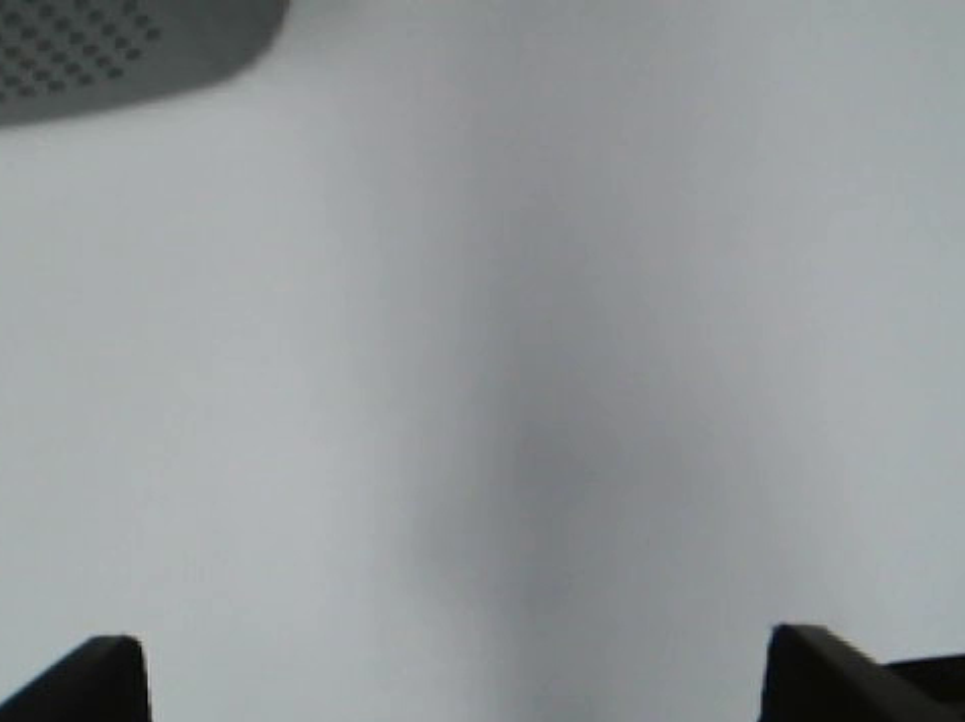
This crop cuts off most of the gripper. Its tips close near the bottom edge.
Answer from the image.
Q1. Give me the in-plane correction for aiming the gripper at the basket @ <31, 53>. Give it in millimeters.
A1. 126 millimeters left, then 74 millimeters up

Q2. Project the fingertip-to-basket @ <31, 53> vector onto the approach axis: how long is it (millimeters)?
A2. 233 millimeters

